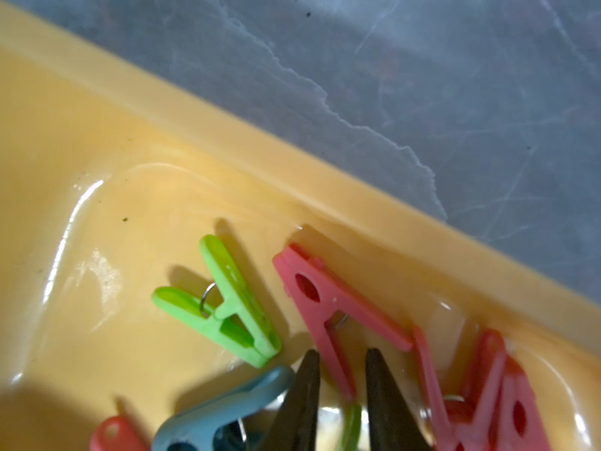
<question>Distance of pixel 379,362 from the lens? Spell it out.</question>
<answer>eight centimetres</answer>
<question>How far away does pixel 295,336 sit from the point where this was shot? Spell it out.</question>
<answer>ten centimetres</answer>
<question>Is the distance from the camera to pixel 544,107 greater than the distance to pixel 90,423?</question>
<answer>no</answer>
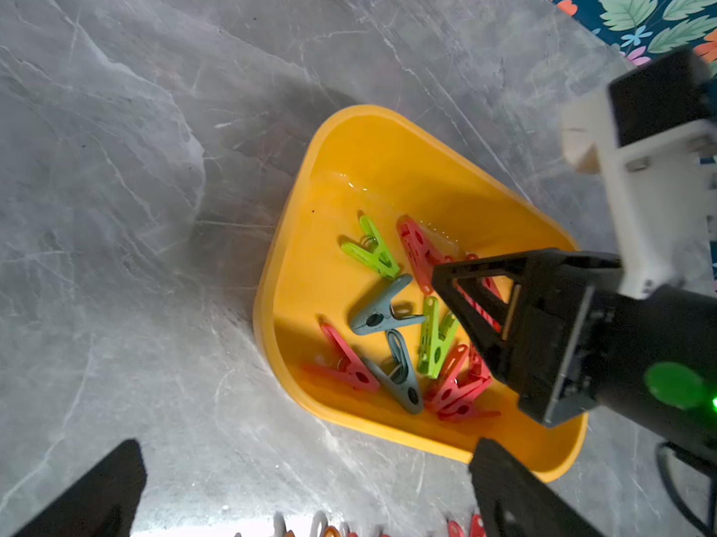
<question>Distance of pixel 676,278 from the lens? Spell it out.</question>
<answer>fifteen centimetres</answer>
<question>How far away does pixel 247,476 sit from the point where this was shot? Spell it out.</question>
<answer>twenty centimetres</answer>
<question>Is the distance from the camera to pixel 216,343 greater than the distance to pixel 548,24?</question>
<answer>no</answer>
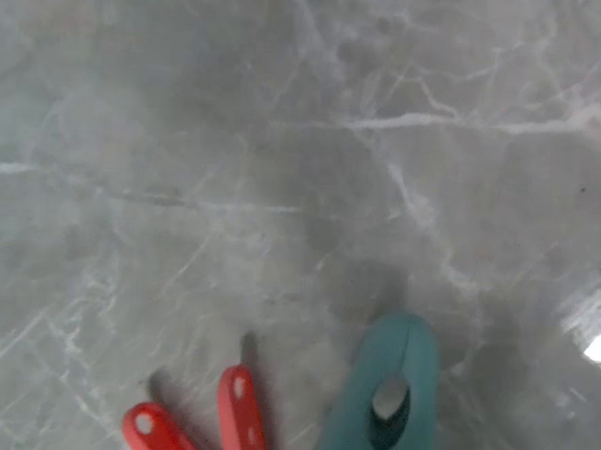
<question>Distance of pixel 61,336 from the lens? Spell it out.</question>
<answer>thirteen centimetres</answer>
<question>How far away does pixel 256,247 sit from the point where this was shot? Spell it out.</question>
<answer>twelve centimetres</answer>
<question>Is the distance from the camera to pixel 247,131 greater than the distance to pixel 0,286?</question>
<answer>no</answer>
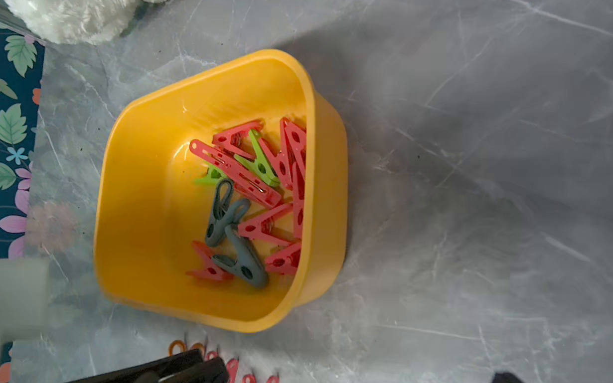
<question>Distance of pixel 568,334 from the lens? Spell it out.</question>
<answer>sixteen centimetres</answer>
<question>How far away does pixel 300,126 sit from the point where this was shot? Spell it out.</question>
<answer>twenty-seven centimetres</answer>
<question>Is the distance from the camera to pixel 432,141 greater than the distance to pixel 336,25?</question>
<answer>no</answer>
